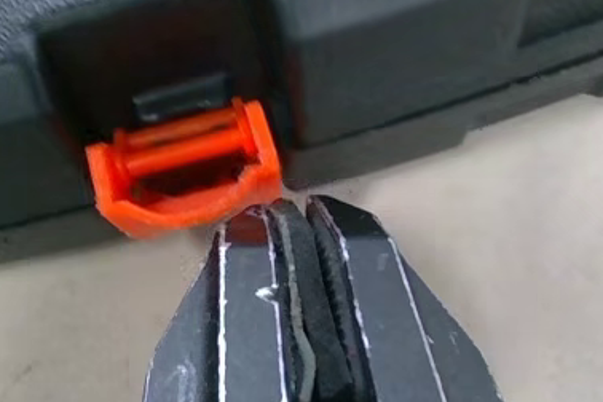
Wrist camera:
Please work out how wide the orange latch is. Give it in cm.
1.4 cm.
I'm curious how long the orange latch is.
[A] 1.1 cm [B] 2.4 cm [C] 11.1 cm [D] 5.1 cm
[B]
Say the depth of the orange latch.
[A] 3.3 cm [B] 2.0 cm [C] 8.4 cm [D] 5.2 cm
[C]
